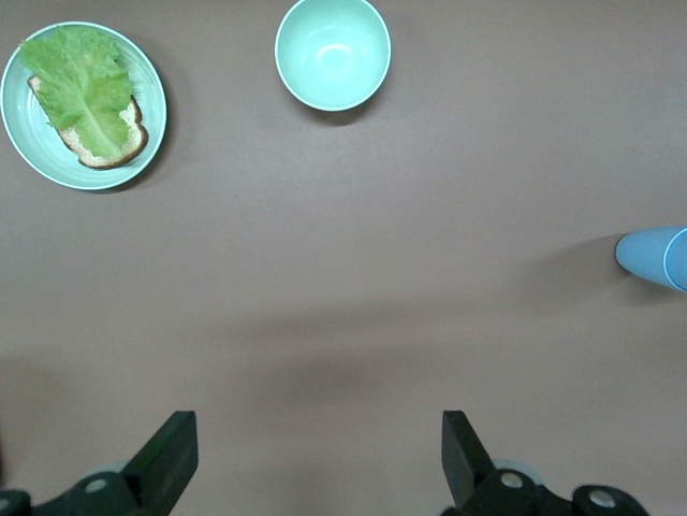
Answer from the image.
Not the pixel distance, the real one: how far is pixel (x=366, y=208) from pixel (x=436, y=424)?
323 mm

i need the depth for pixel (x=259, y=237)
559 mm

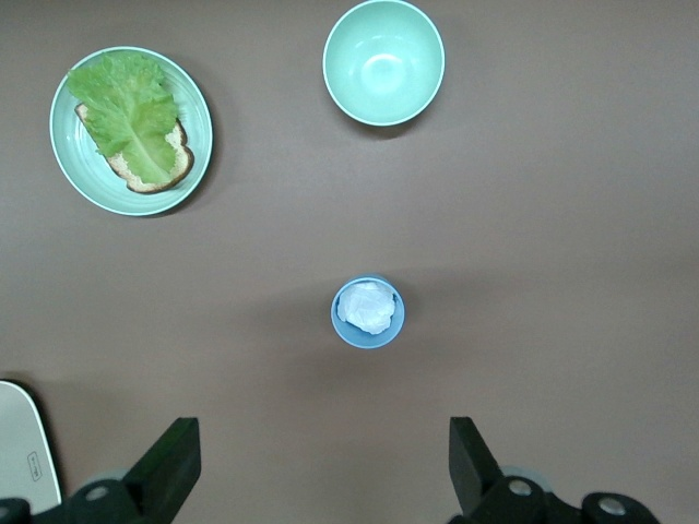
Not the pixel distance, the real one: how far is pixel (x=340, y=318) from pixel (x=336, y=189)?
164 mm

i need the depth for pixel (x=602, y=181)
532 mm

